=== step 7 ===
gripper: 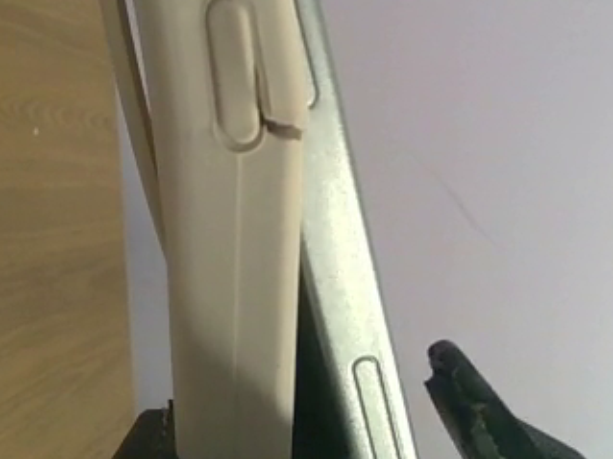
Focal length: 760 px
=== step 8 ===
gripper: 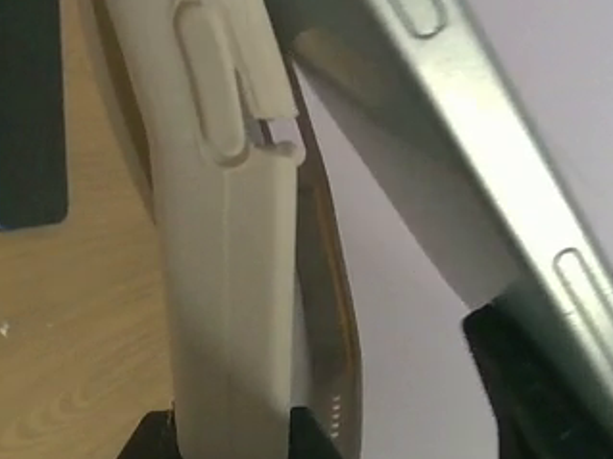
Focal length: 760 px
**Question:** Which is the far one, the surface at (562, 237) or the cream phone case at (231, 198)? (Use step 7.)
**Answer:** the surface at (562, 237)

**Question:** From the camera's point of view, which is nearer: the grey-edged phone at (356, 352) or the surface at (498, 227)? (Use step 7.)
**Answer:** the grey-edged phone at (356, 352)

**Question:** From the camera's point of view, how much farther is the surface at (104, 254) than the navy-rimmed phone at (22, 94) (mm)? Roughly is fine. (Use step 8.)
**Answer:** 98 mm

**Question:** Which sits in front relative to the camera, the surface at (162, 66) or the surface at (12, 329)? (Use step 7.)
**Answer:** the surface at (162, 66)

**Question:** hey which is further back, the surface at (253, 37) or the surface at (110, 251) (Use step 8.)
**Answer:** the surface at (110, 251)

